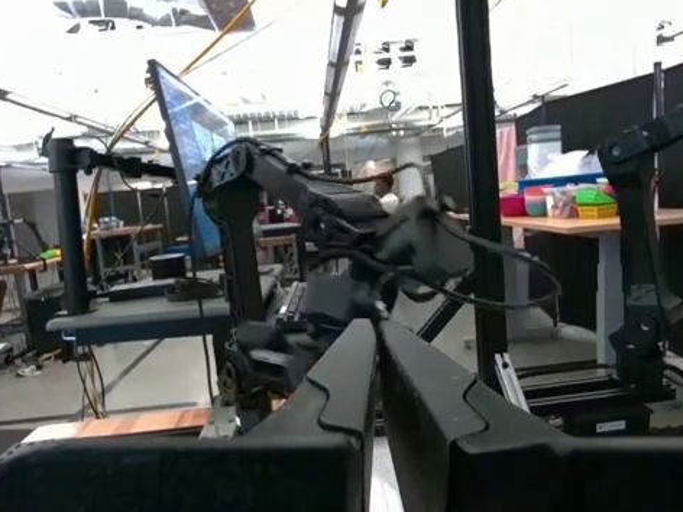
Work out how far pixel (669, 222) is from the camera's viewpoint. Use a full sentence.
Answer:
Pixel (669, 222) is at a depth of 1.97 metres.
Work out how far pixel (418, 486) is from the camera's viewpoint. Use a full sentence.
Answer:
Pixel (418, 486) is at a depth of 0.07 metres.
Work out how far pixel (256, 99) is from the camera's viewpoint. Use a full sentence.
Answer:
Pixel (256, 99) is at a depth of 4.84 metres.
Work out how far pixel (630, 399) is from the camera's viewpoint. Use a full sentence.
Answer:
Pixel (630, 399) is at a depth of 0.71 metres.
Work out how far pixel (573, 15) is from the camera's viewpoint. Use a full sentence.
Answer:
Pixel (573, 15) is at a depth of 3.81 metres.
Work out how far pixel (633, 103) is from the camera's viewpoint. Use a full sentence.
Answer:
Pixel (633, 103) is at a depth of 2.77 metres.
